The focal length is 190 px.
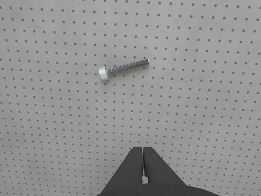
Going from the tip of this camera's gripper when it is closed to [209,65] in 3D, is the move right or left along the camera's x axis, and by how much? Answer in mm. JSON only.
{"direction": "right", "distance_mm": 79}

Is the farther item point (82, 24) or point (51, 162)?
point (51, 162)

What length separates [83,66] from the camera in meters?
0.222

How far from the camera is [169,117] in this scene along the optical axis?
0.786 ft

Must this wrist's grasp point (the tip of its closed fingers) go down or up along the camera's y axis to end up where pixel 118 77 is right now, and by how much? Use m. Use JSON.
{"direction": "up", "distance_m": 0.060}

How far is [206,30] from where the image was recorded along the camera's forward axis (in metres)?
0.201

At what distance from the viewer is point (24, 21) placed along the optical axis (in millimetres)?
207

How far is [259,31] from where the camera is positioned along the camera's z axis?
19.9cm

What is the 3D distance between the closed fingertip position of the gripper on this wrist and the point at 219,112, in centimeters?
14.4

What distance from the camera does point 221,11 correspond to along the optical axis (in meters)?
0.193

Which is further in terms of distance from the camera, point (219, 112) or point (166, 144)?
point (166, 144)

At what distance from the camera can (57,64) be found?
0.222 m

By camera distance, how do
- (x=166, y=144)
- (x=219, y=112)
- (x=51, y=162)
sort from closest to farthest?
(x=219, y=112) → (x=166, y=144) → (x=51, y=162)

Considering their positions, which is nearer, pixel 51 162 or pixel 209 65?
pixel 209 65

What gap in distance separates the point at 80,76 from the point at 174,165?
0.171 metres

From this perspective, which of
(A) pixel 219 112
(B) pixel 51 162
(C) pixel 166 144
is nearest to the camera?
(A) pixel 219 112

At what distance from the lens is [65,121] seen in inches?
9.83

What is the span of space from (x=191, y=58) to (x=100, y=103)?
11.7cm

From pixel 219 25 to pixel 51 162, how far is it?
0.274 metres

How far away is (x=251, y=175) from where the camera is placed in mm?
266

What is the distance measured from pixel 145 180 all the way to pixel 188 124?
0.106 meters

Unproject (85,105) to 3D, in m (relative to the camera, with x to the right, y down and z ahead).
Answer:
(-0.056, 0.010, 0.240)

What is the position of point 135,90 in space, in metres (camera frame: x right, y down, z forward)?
(0.005, -0.009, 0.229)

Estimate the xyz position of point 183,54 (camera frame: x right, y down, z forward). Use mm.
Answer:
(58, -47, 211)

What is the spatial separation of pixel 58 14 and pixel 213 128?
0.223 m

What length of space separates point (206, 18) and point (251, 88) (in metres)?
0.095

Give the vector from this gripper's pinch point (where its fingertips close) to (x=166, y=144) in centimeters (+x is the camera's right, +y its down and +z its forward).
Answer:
(3.9, 2.4, 12.3)
